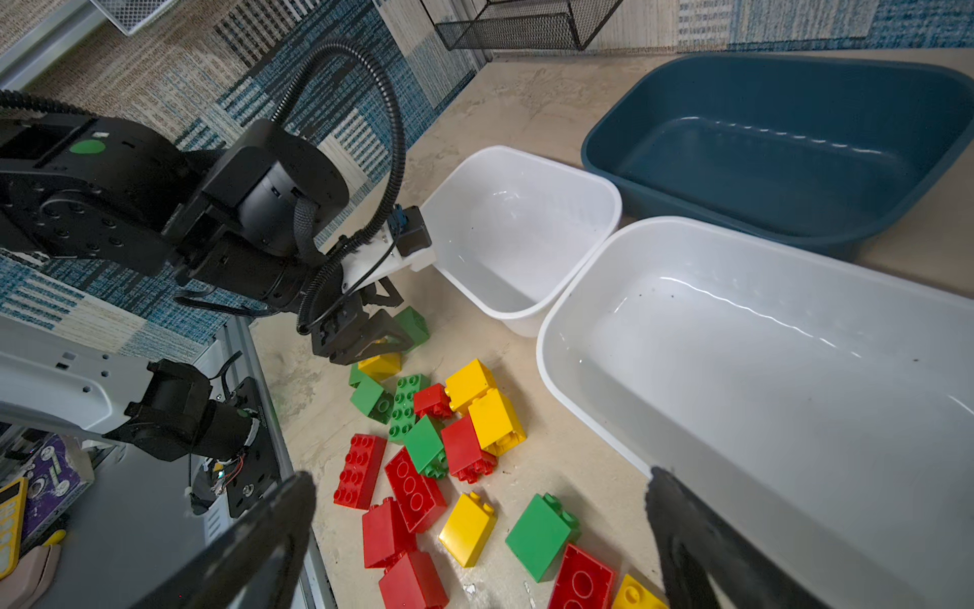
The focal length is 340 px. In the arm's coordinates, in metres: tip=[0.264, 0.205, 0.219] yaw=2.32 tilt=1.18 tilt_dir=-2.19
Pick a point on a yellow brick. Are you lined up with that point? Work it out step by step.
Yellow brick: pixel (472, 521)
Where the gripper would land, going straight down: (608, 546)
Offset right in the picture: about -0.101 m
Offset up in the picture: about 0.019 m
Picture right, in the arm's axes = (cos(yaw), sin(yaw)) = (cos(2.32), sin(2.32)) = (-0.681, 0.732)
Picture up, in the arm's axes = (-sin(yaw), cos(yaw)) = (-0.732, -0.681)
Move = offset right * picture right + offset up * picture up = -0.101 * (-0.681, 0.732) + 0.019 * (-0.732, -0.681) = (0.055, -0.087) m
New position = tip + move = (0.264, 0.205) + (0.055, -0.087) = (0.319, 0.118) m
Length of the move = sqrt(0.055^2 + (-0.087)^2) = 0.103 m
Lined up (within 0.02 m)? 0.103 >= 0.02, so no
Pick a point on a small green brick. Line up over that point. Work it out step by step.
Small green brick: pixel (411, 320)
Where the gripper would land, going straight down: (608, 546)
Offset right in the picture: about -0.170 m
Offset up in the picture: about 0.210 m
Picture right, in the arm's axes = (cos(yaw), sin(yaw)) = (cos(2.32), sin(2.32)) = (-0.681, 0.732)
Picture up, in the arm's axes = (-sin(yaw), cos(yaw)) = (-0.732, -0.681)
Move = offset right * picture right + offset up * picture up = -0.170 * (-0.681, 0.732) + 0.210 * (-0.732, -0.681) = (-0.038, -0.267) m
New position = tip + move = (0.264, 0.205) + (-0.038, -0.267) = (0.226, -0.062) m
Length of the move = sqrt((-0.038)^2 + (-0.267)^2) = 0.270 m
Lined up before moving (within 0.02 m)? 0.270 >= 0.02, so no
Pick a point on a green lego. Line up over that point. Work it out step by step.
Green lego: pixel (546, 527)
Where the gripper would land, going straight down: (608, 546)
Offset right in the picture: about -0.034 m
Offset up in the picture: about 0.010 m
Picture right, in the arm's axes = (cos(yaw), sin(yaw)) = (cos(2.32), sin(2.32)) = (-0.681, 0.732)
Picture up, in the arm's axes = (-sin(yaw), cos(yaw)) = (-0.732, -0.681)
Move = offset right * picture right + offset up * picture up = -0.034 * (-0.681, 0.732) + 0.010 * (-0.732, -0.681) = (0.016, -0.032) m
New position = tip + move = (0.264, 0.205) + (0.016, -0.032) = (0.280, 0.173) m
Length of the move = sqrt(0.016^2 + (-0.032)^2) = 0.036 m
Lined up before moving (within 0.02 m)? 0.036 >= 0.02, so no
